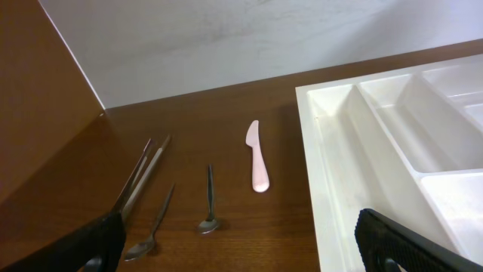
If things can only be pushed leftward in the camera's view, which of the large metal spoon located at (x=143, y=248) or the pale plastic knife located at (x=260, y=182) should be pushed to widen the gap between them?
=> the large metal spoon
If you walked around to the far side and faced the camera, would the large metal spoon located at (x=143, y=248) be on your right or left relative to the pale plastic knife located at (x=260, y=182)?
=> right
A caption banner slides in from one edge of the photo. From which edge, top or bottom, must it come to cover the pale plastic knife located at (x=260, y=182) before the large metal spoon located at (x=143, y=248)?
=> top
